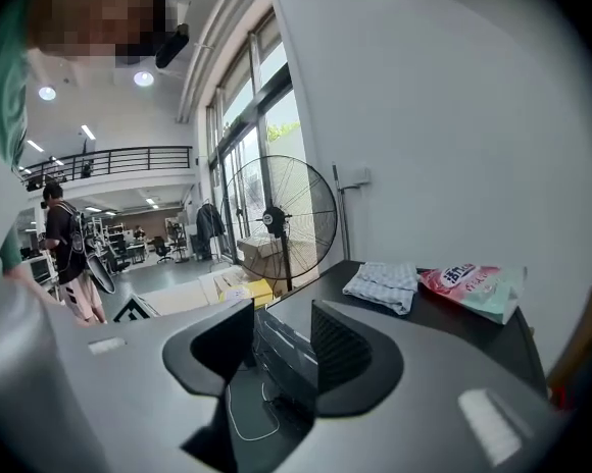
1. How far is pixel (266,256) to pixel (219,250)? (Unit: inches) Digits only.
116.5
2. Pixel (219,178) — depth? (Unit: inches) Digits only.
118.0
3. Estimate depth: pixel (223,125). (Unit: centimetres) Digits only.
249.3
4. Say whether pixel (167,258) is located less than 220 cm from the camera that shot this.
No.
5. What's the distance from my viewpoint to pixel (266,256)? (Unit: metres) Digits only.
1.361
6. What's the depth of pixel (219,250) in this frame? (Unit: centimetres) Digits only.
375.7
